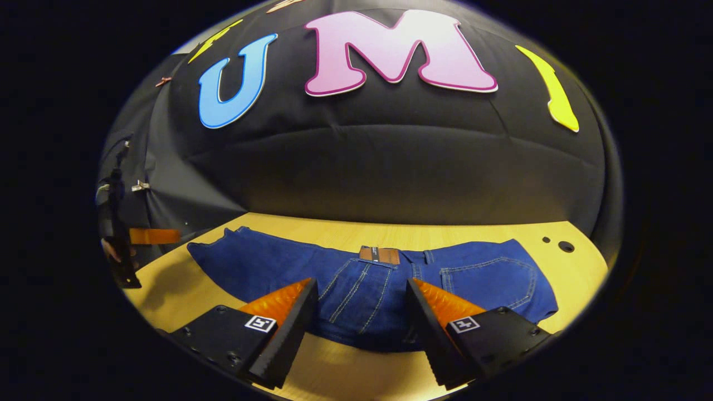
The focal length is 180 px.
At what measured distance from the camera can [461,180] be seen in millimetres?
311

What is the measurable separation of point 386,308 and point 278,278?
0.188m

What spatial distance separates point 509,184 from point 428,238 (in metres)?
0.230

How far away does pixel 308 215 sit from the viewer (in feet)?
1.606

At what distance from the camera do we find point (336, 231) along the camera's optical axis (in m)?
0.423

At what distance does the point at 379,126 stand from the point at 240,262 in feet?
1.304

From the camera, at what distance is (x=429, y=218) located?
1.270 ft

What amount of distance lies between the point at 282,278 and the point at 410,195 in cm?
30.6

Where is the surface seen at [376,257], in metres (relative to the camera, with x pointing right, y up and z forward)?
(0.027, -0.085, 0.245)

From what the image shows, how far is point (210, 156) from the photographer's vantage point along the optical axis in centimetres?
43.4

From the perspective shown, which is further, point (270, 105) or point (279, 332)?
point (270, 105)

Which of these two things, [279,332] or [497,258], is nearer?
[279,332]

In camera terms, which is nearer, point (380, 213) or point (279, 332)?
point (279, 332)

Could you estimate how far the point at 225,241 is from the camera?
0.351 metres

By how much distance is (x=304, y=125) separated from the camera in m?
0.325

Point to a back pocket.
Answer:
(485, 275)

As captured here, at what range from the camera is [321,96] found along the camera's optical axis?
0.278 meters

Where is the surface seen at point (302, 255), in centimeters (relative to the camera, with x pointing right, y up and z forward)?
(-10.6, -11.0, 31.7)

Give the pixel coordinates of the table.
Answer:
(356, 373)
